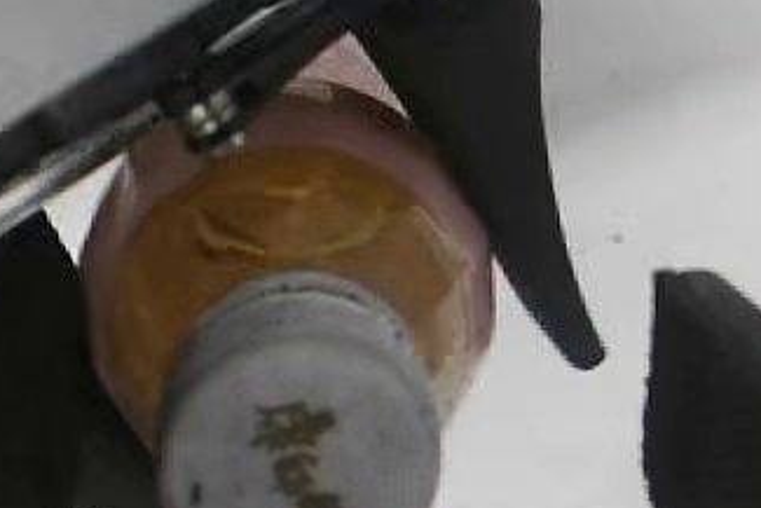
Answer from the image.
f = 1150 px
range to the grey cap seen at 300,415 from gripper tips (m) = 0.01
